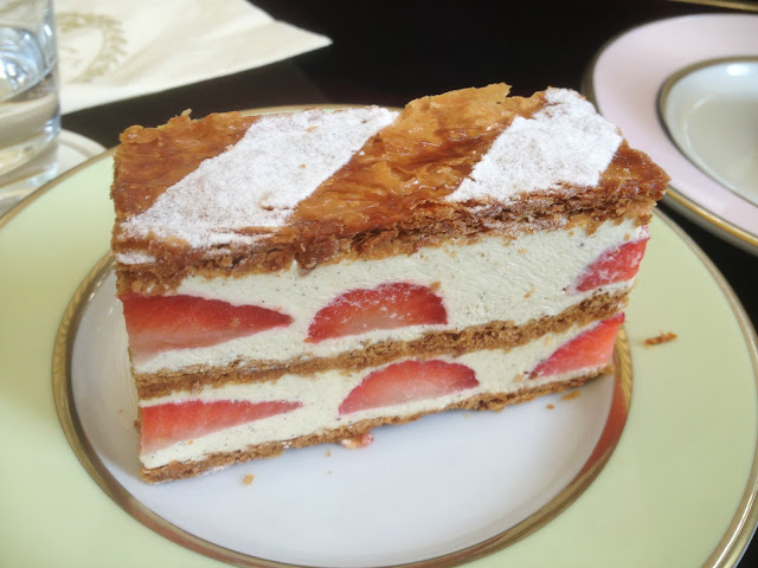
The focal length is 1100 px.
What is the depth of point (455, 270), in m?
0.22
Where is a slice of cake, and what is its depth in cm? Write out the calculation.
Position in the image: (367, 265)
Edges: (126, 322), (661, 194)
Apparent span = sqrt((661 - 126)**2 + (322 - 194)**2) = 550 px
Physical span ~ 10.9 cm
Distance = focal length * physical span / apparent span = 1100 * 10.9 / 550 = 21.8 cm
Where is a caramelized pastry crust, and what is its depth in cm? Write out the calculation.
Position in the image: (367, 189)
Edges: (116, 213), (661, 170)
Apparent span = sqrt((661 - 116)**2 + (213 - 170)**2) = 547 px
Physical span ~ 10.4 cm
Distance = focal length * physical span / apparent span = 1100 * 10.4 / 547 = 20.9 cm
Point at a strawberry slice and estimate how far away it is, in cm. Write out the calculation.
Position in the image: (191, 322)
Edges: (127, 324), (291, 318)
Apparent span = sqrt((291 - 127)**2 + (324 - 318)**2) = 164 px
Physical span ~ 3.1 cm
Distance = focal length * physical span / apparent span = 1100 * 3.1 / 164 = 20.8 cm
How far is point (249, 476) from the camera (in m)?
0.22
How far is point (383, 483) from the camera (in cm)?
22.3
